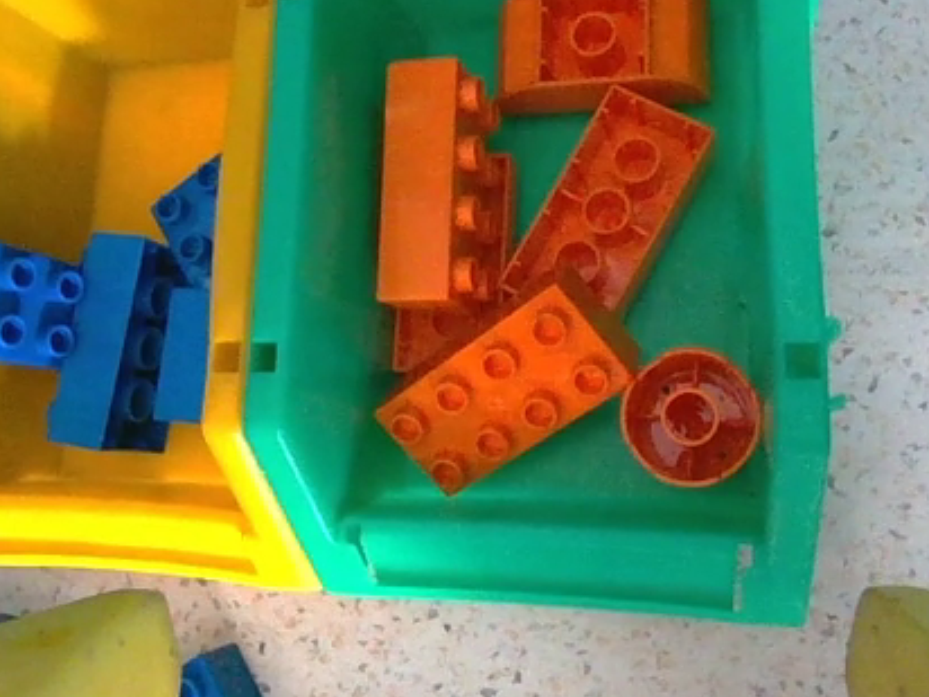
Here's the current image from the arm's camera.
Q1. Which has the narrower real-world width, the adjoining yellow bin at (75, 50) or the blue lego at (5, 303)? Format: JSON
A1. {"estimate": "blue lego"}

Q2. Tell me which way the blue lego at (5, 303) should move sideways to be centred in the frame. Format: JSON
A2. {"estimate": "right"}

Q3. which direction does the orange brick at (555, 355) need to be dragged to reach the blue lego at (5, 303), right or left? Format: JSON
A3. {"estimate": "left"}

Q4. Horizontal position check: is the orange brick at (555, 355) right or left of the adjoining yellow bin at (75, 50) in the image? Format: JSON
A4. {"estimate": "right"}

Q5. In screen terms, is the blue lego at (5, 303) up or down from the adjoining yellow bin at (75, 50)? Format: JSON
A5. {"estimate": "down"}

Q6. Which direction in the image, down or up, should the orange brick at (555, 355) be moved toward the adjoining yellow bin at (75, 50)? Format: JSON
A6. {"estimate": "up"}

